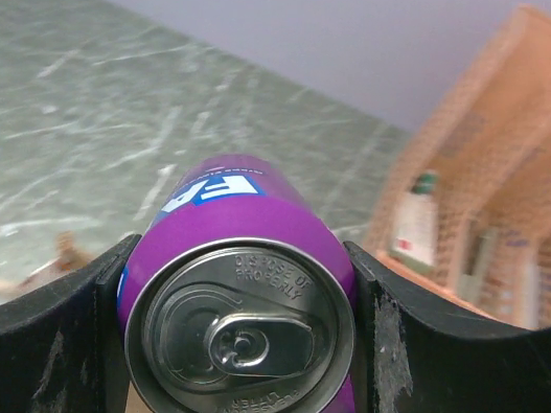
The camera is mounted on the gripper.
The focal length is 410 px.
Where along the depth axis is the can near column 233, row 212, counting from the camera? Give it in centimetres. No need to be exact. 11 centimeters
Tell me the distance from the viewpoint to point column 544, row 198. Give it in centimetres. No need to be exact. 52 centimeters
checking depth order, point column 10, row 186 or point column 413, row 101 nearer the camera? point column 10, row 186
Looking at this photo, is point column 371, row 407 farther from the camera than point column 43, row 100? nope
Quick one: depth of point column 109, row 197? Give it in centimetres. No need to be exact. 48 centimeters
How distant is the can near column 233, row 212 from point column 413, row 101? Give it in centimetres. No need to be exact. 64 centimeters
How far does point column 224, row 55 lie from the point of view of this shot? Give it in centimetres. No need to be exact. 70 centimeters
